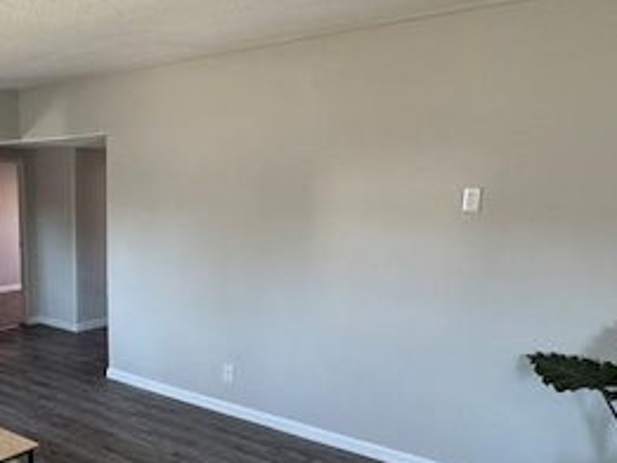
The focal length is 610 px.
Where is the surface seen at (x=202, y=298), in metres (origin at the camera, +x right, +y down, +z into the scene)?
(-0.78, 0.49, 4.35)

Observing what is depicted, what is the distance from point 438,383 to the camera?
3.63 m

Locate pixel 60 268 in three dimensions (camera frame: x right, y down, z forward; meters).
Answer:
(-2.75, 0.38, 6.35)

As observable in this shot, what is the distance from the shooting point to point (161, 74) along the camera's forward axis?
14.3ft

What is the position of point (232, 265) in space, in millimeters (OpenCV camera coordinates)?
(-543, 242, 4201)

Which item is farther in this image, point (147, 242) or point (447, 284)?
point (147, 242)

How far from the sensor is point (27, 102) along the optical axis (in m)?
5.09

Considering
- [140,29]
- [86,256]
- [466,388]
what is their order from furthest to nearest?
[86,256] → [466,388] → [140,29]

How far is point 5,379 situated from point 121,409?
122cm

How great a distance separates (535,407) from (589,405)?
0.22m

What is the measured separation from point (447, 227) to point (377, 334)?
27.9 inches

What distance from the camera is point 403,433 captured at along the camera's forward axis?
12.3 feet

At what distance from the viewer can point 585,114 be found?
331cm

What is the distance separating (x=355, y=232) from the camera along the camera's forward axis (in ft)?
12.5

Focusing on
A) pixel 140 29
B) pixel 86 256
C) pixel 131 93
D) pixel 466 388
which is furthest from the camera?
pixel 86 256

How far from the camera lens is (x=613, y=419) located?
3334mm

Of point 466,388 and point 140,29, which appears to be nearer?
point 140,29

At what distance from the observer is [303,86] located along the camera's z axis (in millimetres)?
3911

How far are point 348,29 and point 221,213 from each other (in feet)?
4.35

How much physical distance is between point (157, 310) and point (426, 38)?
2.50 meters

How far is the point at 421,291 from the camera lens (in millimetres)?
3642

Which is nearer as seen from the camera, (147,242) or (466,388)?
(466,388)

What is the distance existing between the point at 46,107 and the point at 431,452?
3.92m
